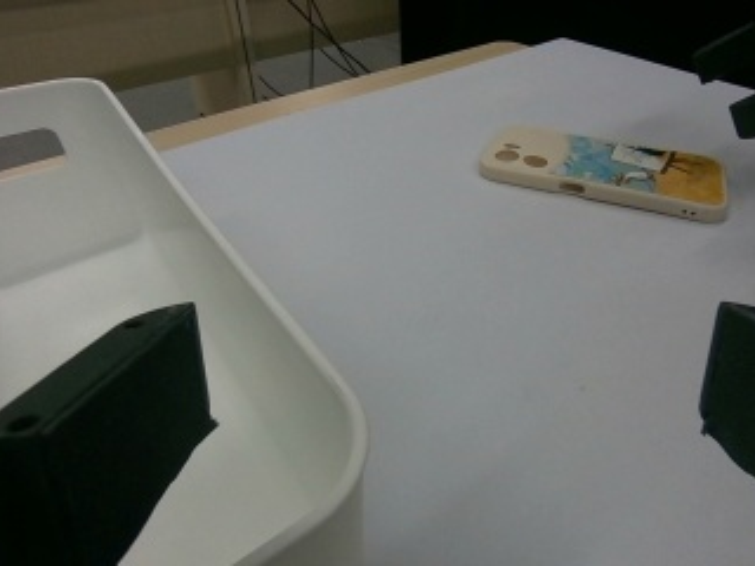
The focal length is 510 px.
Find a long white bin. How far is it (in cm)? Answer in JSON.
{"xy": [69, 241], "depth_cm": 29.5}
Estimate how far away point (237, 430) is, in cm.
21.8
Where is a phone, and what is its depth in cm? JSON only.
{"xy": [668, 182], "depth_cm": 34.9}
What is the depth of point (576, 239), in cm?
32.5
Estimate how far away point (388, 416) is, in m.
0.225
